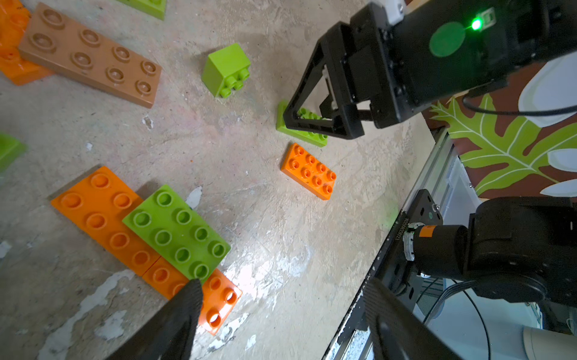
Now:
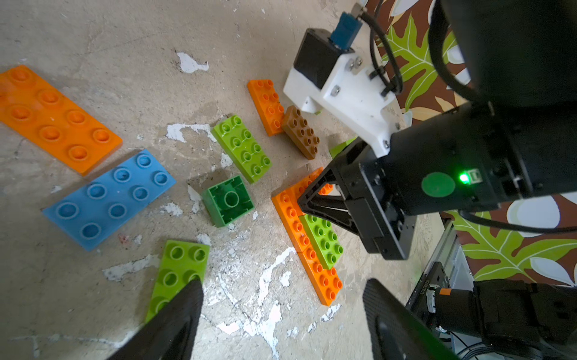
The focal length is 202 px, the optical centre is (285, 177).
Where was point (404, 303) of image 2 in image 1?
[370, 261]
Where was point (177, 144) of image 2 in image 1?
out of view
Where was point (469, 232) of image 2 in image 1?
[469, 138]
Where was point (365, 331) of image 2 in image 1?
[301, 325]
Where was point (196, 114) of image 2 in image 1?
out of view
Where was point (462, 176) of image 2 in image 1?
moved
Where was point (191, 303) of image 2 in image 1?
on the gripper
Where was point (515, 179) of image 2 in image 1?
moved
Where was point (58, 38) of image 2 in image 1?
out of view
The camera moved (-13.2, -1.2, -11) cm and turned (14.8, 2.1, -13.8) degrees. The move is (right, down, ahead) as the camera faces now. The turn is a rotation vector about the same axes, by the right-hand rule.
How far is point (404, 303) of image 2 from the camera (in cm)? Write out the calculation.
Match in image 1: (370, 261)
Lens distortion: small, but non-square pixels can throw off triangulation
Depth ≈ 33.5 cm
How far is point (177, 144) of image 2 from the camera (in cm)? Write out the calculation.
Match in image 1: out of view, so can't triangulate
Depth ≈ 17.5 cm
